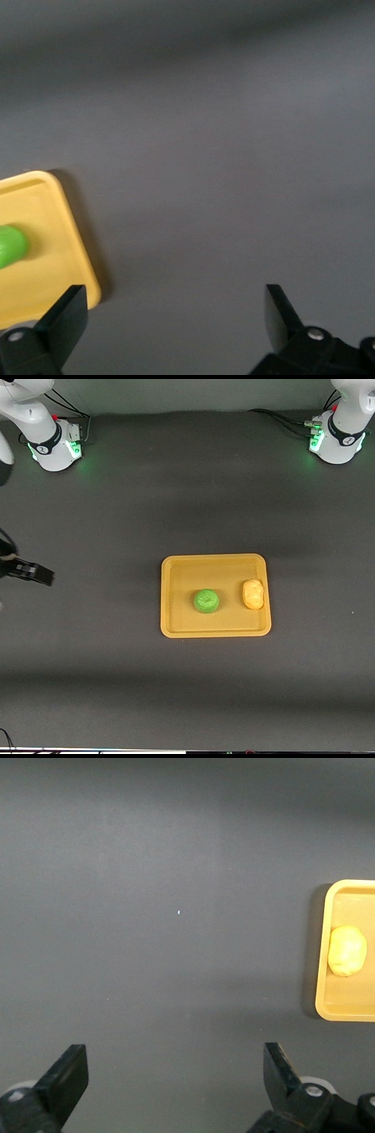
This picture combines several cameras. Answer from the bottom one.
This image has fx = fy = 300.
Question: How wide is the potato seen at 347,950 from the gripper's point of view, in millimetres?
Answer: Around 65 mm.

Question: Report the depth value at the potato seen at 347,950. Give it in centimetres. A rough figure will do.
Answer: Around 52 cm.

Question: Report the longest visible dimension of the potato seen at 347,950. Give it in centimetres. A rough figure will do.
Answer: Around 9 cm.

